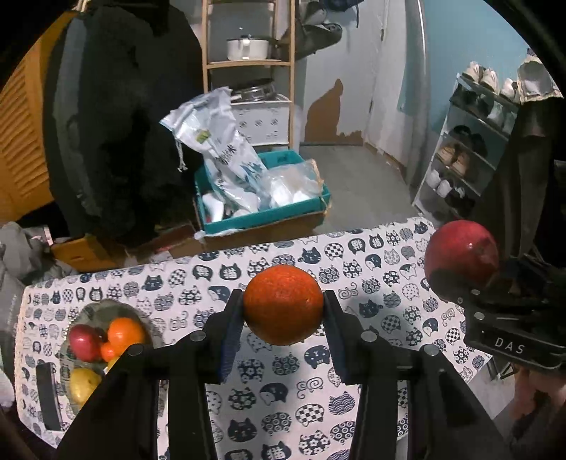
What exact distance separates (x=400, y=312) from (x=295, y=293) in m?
0.347

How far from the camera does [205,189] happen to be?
62.0 cm

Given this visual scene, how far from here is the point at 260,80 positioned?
69.6 cm

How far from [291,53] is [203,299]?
75.1 centimetres

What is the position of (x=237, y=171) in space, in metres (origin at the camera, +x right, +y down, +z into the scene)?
(-0.110, -0.172, 0.525)

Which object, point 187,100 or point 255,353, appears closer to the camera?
point 255,353

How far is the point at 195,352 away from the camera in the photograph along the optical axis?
0.208 ft

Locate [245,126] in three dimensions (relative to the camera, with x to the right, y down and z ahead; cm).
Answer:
(-12.0, -37.2, 64.8)

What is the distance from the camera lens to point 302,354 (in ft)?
0.977

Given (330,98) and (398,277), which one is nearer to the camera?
(398,277)

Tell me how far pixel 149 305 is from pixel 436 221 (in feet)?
4.413

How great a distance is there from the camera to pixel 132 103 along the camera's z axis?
348 mm

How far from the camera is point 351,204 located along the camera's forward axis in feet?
3.756

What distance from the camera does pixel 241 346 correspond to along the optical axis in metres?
0.291

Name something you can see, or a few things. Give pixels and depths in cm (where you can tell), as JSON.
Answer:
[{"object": "teal box", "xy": [262, 209], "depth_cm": 57.0}, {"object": "counter", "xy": [354, 407]}, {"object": "orange", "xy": [283, 304], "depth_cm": 9.8}, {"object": "bowl", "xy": [103, 308], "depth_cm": 29.8}]

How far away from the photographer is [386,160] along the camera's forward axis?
1.588 meters

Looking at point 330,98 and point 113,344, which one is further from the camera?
point 330,98

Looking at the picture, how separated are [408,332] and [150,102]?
746 mm
